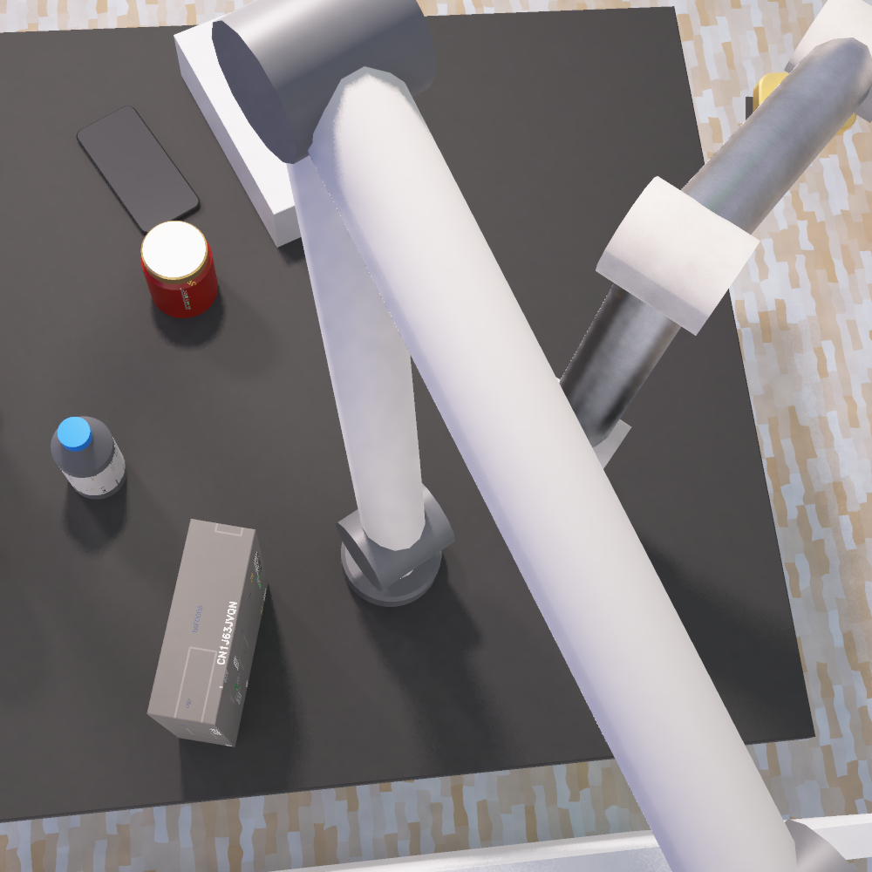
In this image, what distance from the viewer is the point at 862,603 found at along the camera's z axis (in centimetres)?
226.0

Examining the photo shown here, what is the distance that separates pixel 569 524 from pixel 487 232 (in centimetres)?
87.3

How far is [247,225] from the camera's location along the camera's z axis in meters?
1.393

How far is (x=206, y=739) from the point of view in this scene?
46.08 inches

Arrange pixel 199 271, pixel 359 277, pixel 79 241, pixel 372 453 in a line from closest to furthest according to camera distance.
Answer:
1. pixel 359 277
2. pixel 372 453
3. pixel 199 271
4. pixel 79 241

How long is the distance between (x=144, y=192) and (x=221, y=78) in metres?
0.151

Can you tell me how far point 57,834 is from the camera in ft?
6.667

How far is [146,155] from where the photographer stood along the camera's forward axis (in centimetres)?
140.2

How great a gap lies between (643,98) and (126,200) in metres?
0.615

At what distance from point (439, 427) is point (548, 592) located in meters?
0.749

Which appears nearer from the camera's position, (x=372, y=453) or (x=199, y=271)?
(x=372, y=453)

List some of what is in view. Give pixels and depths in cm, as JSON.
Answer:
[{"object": "bottle", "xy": [89, 457], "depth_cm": 118.8}, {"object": "box", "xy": [210, 634], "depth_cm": 103.0}]

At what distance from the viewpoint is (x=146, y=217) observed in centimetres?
137.8

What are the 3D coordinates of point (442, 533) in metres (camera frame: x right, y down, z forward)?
(0.006, 0.090, 1.161)

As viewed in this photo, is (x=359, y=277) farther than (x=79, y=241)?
No

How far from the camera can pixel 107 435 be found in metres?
1.206

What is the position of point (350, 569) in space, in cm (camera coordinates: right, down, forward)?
(-8.5, 13.3, 124.4)

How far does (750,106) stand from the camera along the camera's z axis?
4.201 feet
